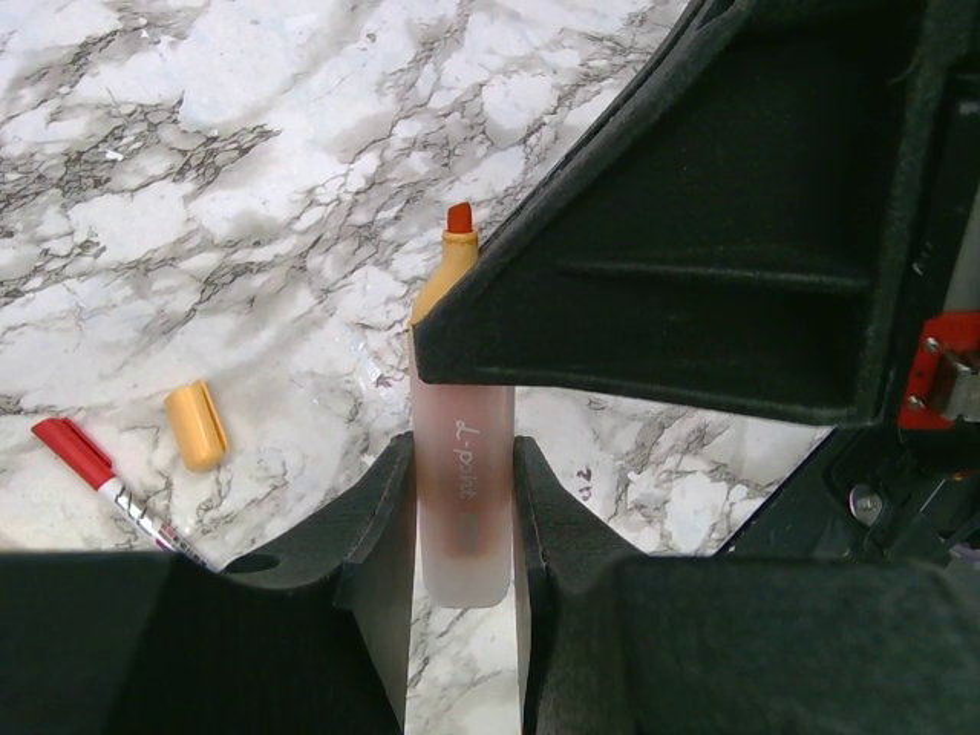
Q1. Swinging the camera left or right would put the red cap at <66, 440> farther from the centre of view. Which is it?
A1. Right.

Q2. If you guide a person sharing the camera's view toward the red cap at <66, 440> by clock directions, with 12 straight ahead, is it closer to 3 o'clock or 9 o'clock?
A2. 9 o'clock.

